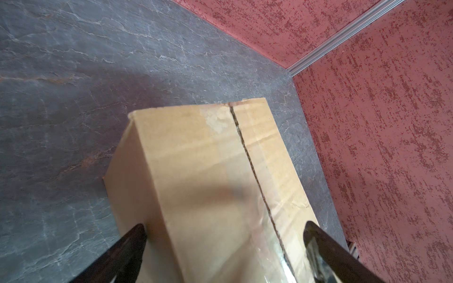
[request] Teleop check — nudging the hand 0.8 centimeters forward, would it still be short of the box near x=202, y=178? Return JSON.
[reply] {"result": true}
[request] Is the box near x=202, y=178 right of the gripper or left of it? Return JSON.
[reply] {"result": "left"}
